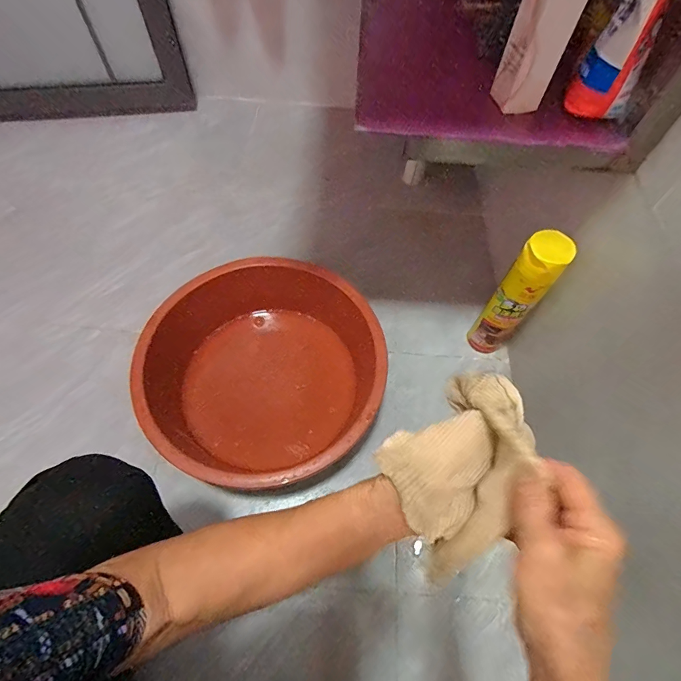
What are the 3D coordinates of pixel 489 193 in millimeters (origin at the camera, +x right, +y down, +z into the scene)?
(349, -346, 898)

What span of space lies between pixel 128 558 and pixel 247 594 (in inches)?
3.58

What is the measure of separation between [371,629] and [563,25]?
748 millimetres

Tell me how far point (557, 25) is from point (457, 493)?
1.424ft

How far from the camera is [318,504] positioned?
11.78 inches

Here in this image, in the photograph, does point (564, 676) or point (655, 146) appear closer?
point (564, 676)

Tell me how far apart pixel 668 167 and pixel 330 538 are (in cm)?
50.2

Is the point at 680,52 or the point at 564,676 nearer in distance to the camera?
the point at 564,676

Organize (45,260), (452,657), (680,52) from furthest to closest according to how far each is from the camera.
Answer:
(45,260) → (452,657) → (680,52)

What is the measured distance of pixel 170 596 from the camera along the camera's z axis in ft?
0.880

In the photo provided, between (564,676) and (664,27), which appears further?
(664,27)

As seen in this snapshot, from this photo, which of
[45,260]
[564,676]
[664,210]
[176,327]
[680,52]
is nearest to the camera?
[564,676]

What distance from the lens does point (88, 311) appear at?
773 mm

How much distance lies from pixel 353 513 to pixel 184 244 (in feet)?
2.574

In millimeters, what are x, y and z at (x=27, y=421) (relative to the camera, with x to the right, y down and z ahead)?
(-548, 142, 669)

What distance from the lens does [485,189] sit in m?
0.899

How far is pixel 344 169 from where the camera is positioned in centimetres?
95.3

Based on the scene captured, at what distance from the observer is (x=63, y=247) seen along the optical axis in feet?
2.757

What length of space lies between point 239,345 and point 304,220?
0.395m

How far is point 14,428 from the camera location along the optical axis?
2.167 ft

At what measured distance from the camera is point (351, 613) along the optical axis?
552 mm

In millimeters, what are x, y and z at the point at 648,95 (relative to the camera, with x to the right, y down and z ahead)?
(314, -250, 390)

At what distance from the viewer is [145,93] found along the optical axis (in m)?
1.105
